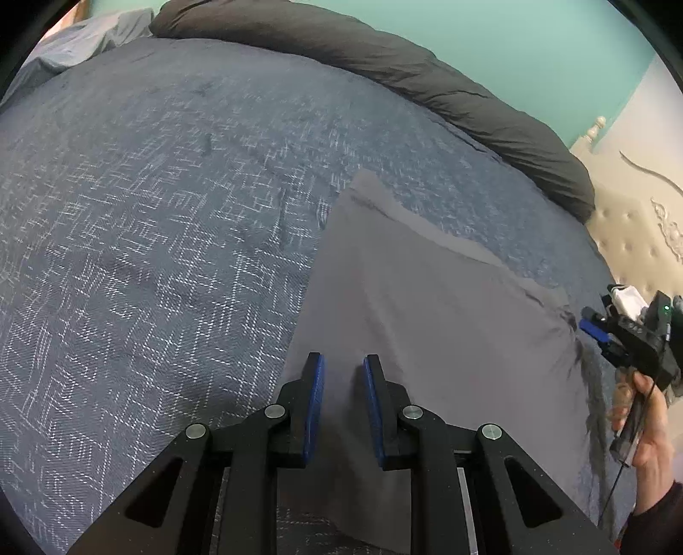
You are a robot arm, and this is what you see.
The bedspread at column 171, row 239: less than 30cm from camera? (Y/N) Y.
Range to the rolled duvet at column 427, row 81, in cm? 53.9cm.
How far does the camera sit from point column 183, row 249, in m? 0.123m.
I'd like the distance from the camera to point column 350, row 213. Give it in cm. 19.1cm.
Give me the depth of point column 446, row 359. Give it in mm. 160mm.
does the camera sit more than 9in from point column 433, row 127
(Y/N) Y.
